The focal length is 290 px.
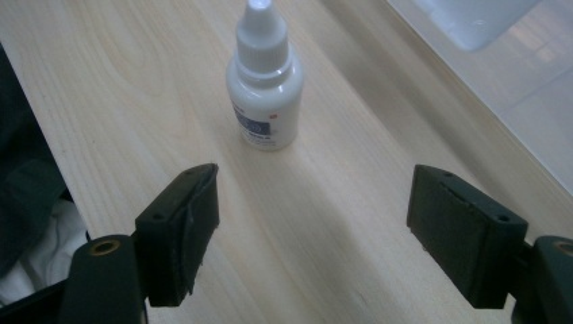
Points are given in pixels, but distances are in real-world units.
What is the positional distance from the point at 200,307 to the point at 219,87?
114mm

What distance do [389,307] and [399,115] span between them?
0.099 m

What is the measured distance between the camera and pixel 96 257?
59 mm

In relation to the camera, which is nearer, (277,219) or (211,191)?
(211,191)

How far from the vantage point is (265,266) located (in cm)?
14.0

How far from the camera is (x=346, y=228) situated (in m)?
0.146

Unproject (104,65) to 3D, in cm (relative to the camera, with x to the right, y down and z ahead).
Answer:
(-10.5, -5.6, 17.0)

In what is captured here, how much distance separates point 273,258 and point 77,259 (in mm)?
95

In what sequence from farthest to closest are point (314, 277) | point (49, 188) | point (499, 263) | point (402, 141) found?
point (49, 188) → point (402, 141) → point (314, 277) → point (499, 263)

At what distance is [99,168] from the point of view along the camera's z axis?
6.01 inches

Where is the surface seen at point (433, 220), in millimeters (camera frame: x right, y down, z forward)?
(44, 18, 88)

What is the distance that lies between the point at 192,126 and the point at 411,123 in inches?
4.75

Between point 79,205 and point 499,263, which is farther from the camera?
point 79,205

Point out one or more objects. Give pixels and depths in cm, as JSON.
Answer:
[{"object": "bottle", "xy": [262, 88], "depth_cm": 10.6}]

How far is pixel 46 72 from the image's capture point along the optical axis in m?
0.168

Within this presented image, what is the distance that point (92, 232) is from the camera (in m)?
0.143

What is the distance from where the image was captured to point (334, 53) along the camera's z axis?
175mm

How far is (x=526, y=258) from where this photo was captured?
0.066 metres
